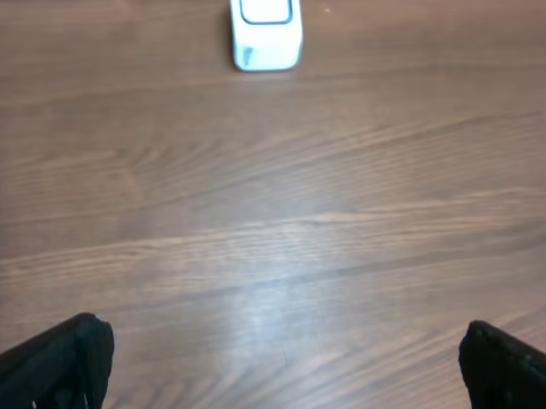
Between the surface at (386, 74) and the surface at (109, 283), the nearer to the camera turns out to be the surface at (109, 283).
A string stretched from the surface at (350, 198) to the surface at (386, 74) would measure 21.7 centimetres.
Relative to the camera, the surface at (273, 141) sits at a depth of 50.0 centimetres.
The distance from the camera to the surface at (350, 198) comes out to 48.6 centimetres.
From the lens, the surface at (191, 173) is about 47.2 centimetres away.
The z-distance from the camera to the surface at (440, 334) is 44.1 centimetres.
